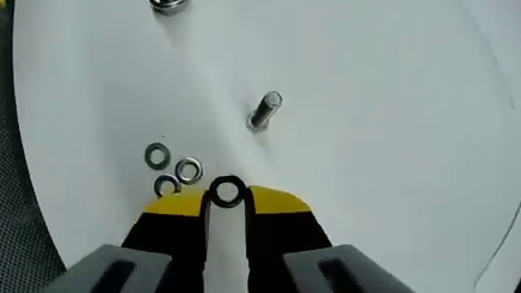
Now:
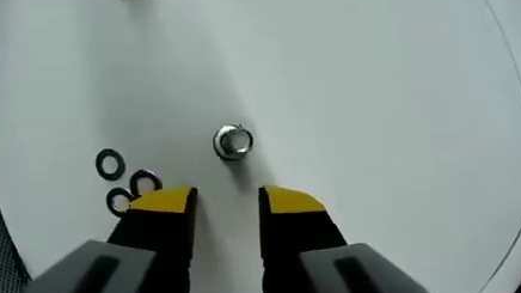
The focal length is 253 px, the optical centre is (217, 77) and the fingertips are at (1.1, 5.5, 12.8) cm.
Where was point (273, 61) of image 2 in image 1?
[283, 71]
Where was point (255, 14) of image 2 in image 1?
[267, 34]
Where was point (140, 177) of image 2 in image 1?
[184, 165]
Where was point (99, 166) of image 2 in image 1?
[148, 158]
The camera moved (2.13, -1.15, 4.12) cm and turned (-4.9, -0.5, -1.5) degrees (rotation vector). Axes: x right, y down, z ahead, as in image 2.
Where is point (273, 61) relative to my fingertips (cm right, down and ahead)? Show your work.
Match in image 1: (283, 71)
Lens distortion: too large to triangulate
Estimated depth ~ 15.3 cm
Right of the camera = (x - centre x) * depth / focal length = (273 - 217) * 15.3 / 253 = 3.4 cm
Down from the camera = (y - centre y) * depth / focal length = (61 - 77) * 15.3 / 253 = -1.0 cm
From the fingertips = (right, down, depth) - fingertips = (3.4, -1.0, 15.3) - (1.1, 5.5, 12.8) = (2.3, -6.5, 2.5) cm
Would the fingertips close on that exact spot? no
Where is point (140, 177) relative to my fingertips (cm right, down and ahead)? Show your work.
Match in image 1: (184, 165)
Lens distortion: too large to triangulate
Estimated depth ~ 13.5 cm
Right of the camera ~ -4.5 cm
Down from the camera ~ 5.9 cm
From the fingertips = (right, down, depth) - fingertips = (-4.5, 5.9, 13.5) - (1.1, 5.5, 12.8) = (-5.6, 0.4, 0.7) cm
Would the fingertips close on that exact spot? no
